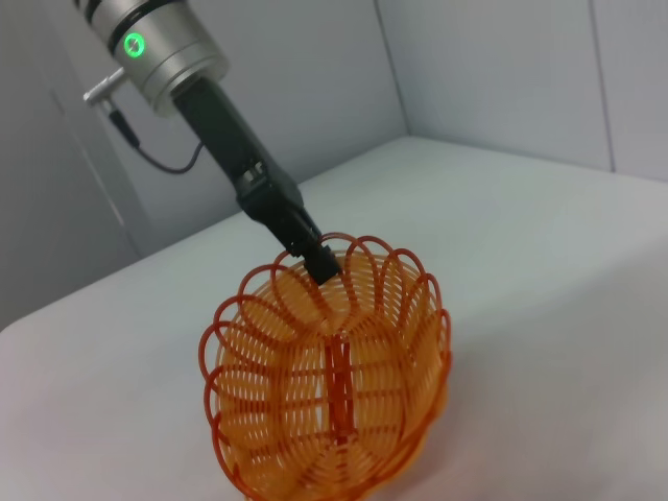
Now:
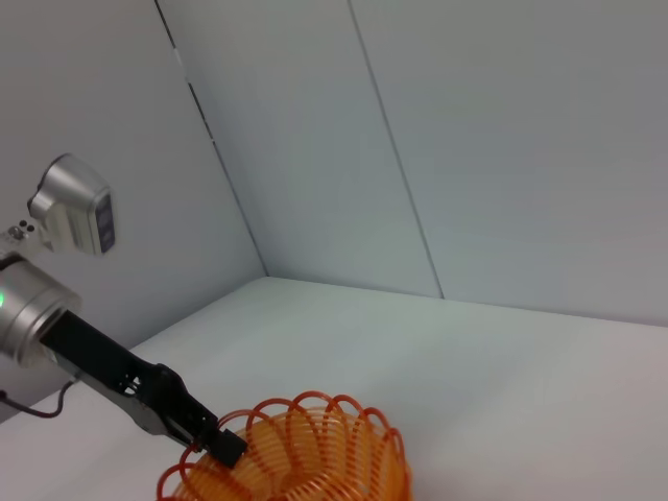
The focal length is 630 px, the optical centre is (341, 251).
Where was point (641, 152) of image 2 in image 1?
out of view
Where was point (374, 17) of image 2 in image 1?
out of view
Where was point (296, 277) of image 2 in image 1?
[441, 137]
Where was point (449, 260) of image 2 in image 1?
[628, 128]
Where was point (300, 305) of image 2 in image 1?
[444, 167]
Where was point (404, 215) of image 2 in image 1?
[581, 72]
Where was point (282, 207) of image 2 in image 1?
[434, 59]
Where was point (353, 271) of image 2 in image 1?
[507, 135]
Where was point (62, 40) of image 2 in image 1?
out of view
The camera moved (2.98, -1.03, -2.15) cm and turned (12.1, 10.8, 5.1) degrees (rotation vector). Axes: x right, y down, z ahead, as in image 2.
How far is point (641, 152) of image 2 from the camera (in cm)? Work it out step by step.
In image 1: out of view, so can't triangulate
Depth: about 44.5 cm
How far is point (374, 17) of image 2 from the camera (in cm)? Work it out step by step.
In image 1: out of view, so can't triangulate
Depth: about 58.8 cm
